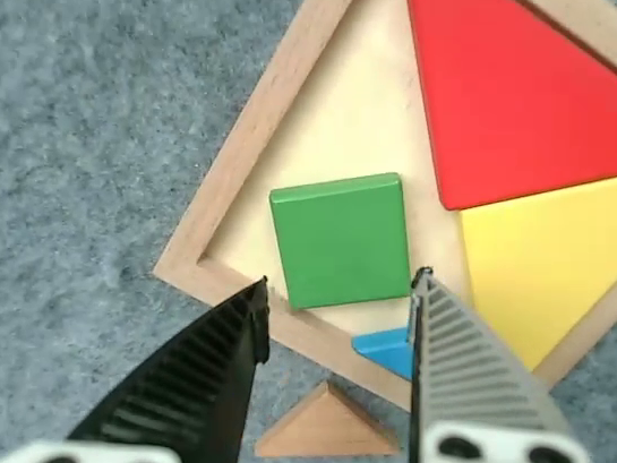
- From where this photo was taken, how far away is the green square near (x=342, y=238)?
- 13.8cm
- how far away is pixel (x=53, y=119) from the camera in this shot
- 13.9cm
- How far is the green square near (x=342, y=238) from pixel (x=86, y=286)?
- 8.2cm
